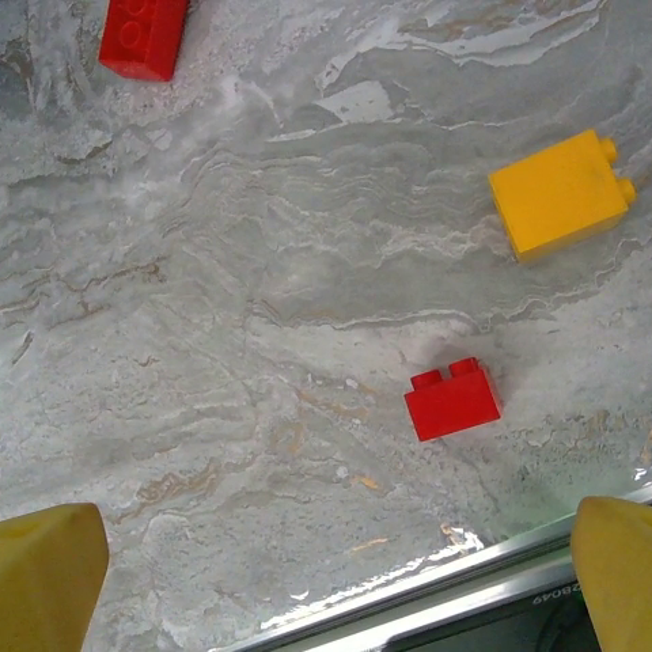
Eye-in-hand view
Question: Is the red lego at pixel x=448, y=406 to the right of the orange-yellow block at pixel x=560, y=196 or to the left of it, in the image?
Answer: left

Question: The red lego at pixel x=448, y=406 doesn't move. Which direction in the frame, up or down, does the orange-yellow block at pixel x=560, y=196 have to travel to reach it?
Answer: down

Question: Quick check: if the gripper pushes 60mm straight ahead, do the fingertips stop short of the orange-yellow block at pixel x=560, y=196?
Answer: yes

